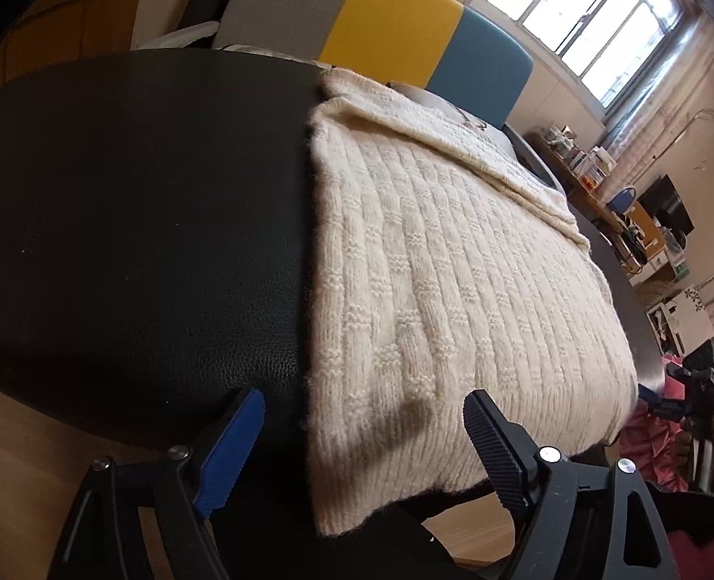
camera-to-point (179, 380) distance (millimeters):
104
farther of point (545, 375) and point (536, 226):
point (536, 226)
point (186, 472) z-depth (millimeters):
60
